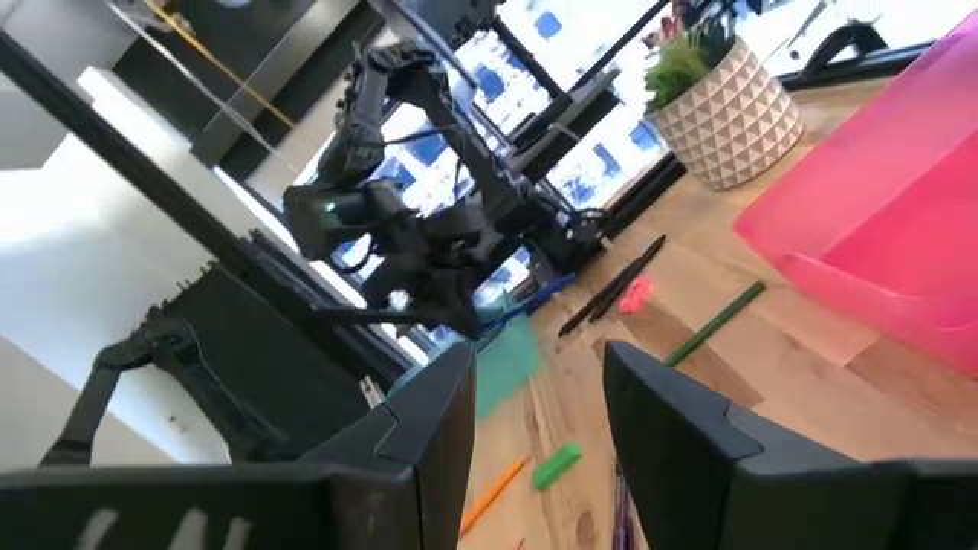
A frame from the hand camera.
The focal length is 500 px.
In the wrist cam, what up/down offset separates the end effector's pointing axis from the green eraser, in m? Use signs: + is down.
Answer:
0.239
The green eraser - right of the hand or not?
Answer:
yes
